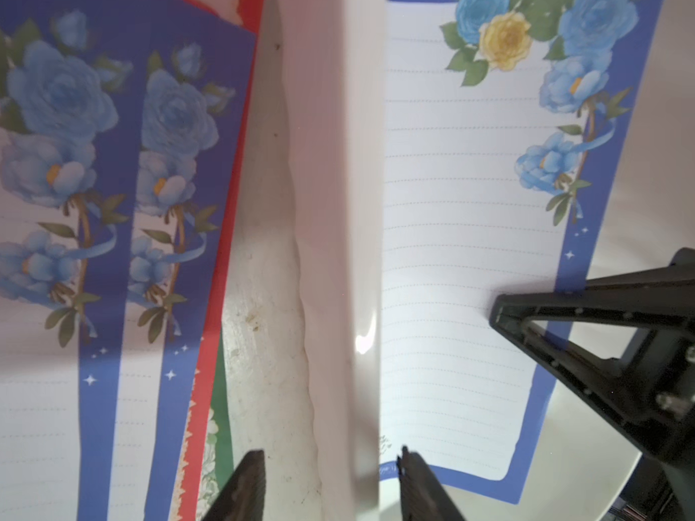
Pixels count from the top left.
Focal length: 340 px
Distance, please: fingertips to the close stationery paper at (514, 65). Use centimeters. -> 14.8
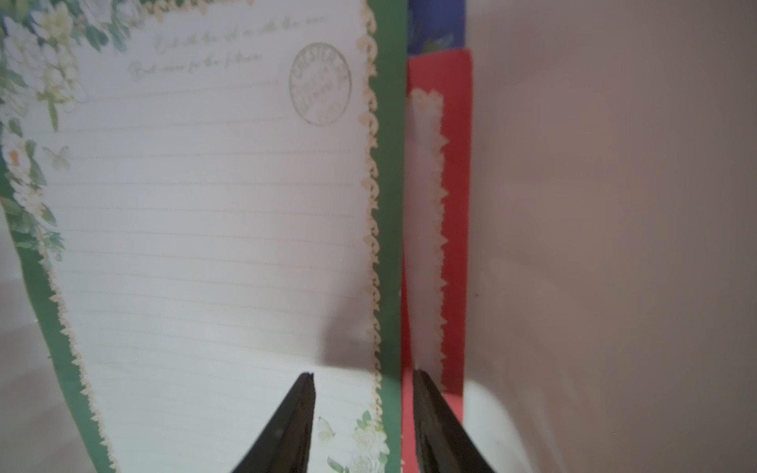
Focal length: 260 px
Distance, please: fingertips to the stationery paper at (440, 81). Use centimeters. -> 9.6
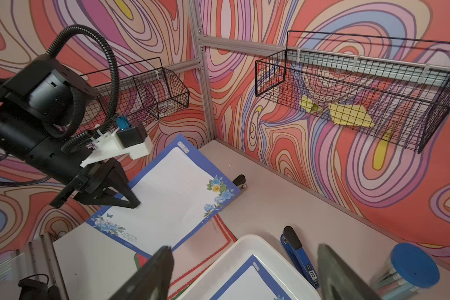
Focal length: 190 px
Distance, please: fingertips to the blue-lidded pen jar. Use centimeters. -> 40.1
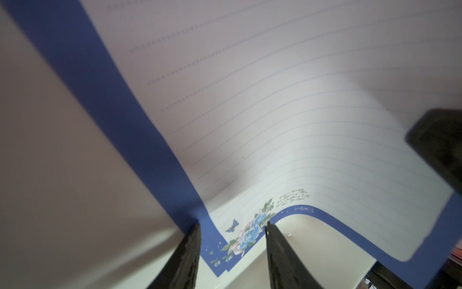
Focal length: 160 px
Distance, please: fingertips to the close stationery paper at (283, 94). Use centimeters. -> 7.8
